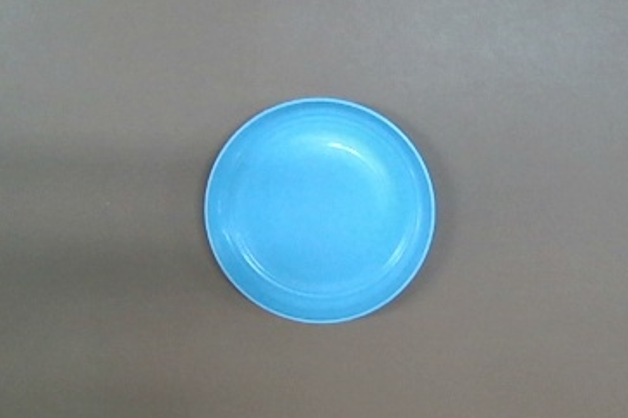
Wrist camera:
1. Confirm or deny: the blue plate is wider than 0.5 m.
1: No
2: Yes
1
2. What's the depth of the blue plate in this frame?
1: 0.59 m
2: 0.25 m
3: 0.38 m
1
